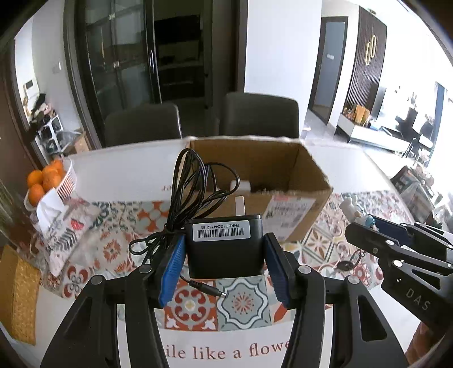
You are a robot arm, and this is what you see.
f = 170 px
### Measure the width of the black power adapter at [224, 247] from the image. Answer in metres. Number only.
0.051

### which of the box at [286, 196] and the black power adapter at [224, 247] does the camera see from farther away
box

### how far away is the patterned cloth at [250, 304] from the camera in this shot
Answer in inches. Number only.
10.2

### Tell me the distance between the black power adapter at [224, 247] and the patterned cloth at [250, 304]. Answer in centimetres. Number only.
22.6

